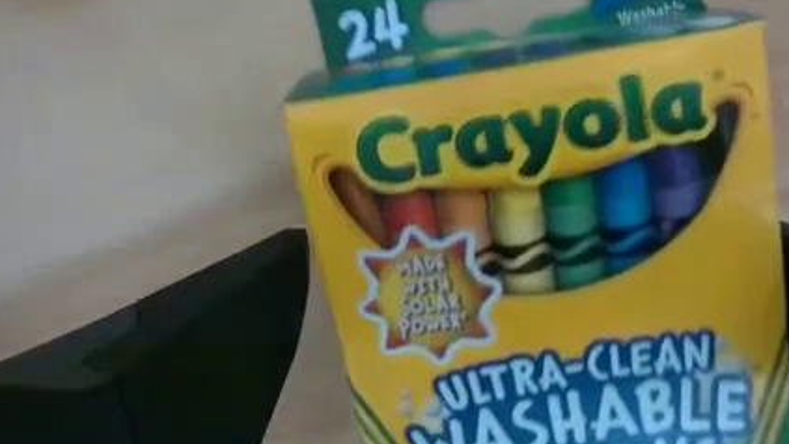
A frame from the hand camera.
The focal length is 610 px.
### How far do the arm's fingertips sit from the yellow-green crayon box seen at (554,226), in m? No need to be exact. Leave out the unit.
0.02

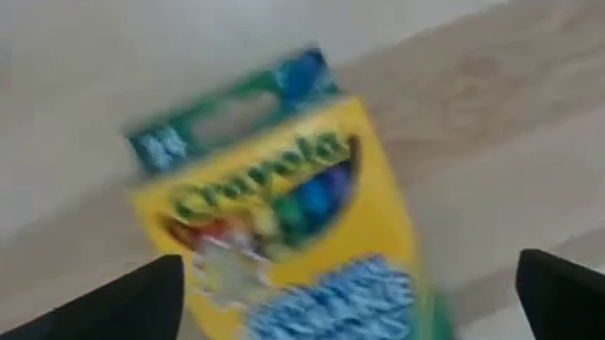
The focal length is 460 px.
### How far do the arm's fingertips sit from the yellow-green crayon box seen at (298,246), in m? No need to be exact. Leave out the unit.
0.03

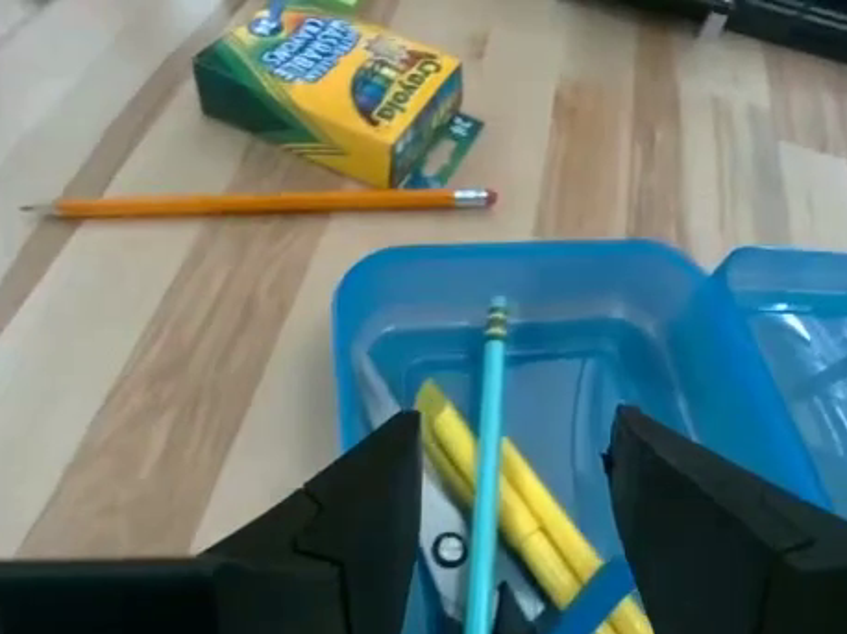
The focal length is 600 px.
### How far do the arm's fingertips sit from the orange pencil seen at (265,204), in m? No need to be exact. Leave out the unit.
0.19

